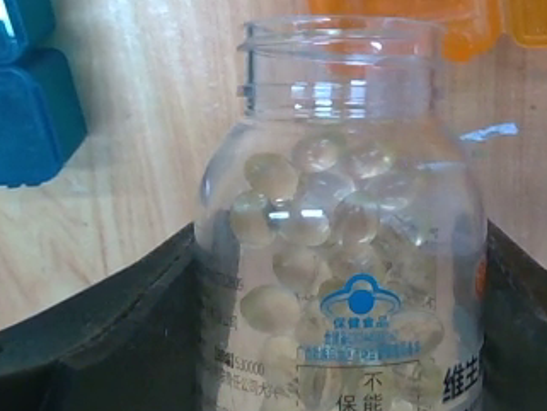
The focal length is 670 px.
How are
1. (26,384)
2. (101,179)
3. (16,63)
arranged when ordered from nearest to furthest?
(26,384) < (16,63) < (101,179)

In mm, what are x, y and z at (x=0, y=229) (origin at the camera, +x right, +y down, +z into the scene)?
(-76, 6, 201)

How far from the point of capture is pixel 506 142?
0.552ft

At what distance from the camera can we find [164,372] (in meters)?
0.105

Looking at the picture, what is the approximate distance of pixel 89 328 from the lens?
0.291 feet

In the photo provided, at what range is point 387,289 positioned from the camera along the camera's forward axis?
3.82 inches

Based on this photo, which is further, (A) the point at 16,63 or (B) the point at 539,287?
(A) the point at 16,63

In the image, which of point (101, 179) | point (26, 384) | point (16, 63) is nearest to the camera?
point (26, 384)

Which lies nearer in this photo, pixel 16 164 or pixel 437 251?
pixel 437 251

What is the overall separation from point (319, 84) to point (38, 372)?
54 millimetres

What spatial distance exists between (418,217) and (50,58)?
103 mm

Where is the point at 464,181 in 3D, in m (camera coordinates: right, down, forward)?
(0.031, -0.004, 0.106)

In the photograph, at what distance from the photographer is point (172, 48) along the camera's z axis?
0.167 meters

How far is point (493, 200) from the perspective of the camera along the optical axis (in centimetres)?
17.8

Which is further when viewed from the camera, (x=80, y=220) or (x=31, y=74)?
(x=80, y=220)

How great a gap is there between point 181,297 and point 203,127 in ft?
0.243

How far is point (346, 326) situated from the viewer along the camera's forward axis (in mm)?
97

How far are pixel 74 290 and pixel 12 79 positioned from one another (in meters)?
0.079

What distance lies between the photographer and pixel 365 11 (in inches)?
5.43

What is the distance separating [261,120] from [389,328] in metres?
0.037

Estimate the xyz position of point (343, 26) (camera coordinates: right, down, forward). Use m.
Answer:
(0.011, -0.027, 0.098)

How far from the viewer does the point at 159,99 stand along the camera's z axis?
0.573ft

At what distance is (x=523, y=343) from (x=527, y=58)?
0.095 meters
